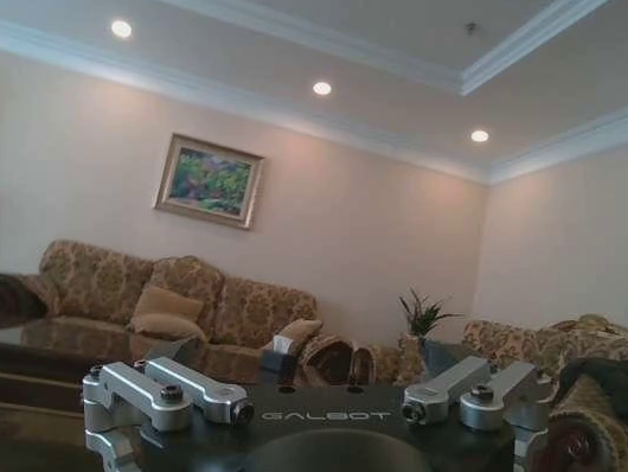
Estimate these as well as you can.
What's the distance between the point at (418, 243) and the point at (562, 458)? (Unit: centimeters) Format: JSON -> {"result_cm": 293.3}
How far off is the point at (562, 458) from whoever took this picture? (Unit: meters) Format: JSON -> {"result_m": 1.405}
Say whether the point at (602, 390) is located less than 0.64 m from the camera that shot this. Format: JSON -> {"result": false}
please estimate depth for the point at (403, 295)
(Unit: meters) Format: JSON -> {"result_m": 4.162}
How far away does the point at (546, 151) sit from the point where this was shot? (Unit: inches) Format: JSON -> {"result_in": 153.2}
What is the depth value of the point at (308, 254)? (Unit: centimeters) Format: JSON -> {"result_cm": 395.8}
